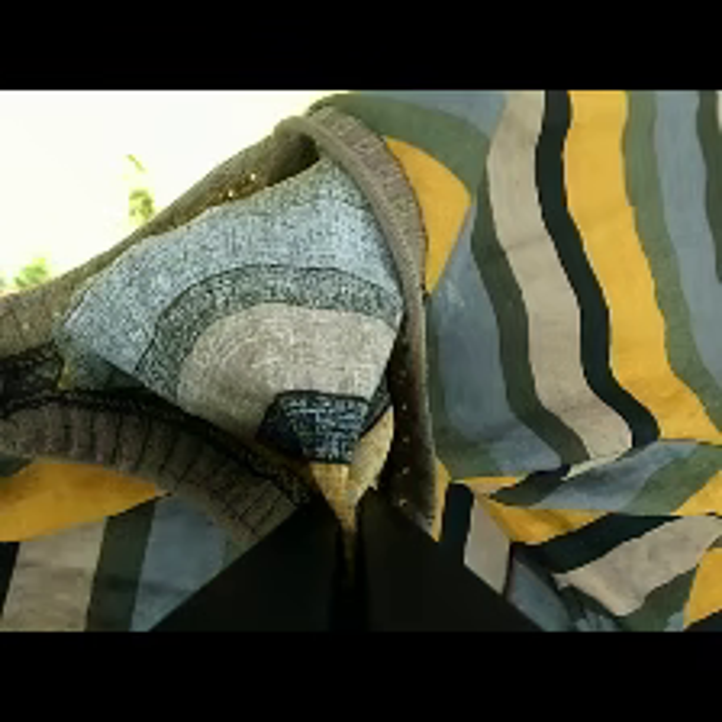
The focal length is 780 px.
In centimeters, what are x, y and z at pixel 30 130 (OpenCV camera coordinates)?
(-9.0, -7.2, 22.7)

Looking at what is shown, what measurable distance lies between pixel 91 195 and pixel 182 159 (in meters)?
0.03

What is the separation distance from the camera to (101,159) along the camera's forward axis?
0.24m

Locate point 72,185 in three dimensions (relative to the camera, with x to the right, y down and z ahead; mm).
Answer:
(-80, -58, 235)

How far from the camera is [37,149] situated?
0.23 metres

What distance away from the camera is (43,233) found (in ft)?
0.77

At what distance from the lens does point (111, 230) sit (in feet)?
0.80

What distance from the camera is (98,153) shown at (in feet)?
0.78

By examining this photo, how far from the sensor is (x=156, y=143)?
0.799 feet

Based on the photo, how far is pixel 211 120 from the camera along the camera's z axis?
0.820 ft

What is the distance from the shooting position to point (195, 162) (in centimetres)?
25.0

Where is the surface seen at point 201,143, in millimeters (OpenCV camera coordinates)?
(-44, -75, 250)

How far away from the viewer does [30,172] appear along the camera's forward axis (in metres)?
0.23
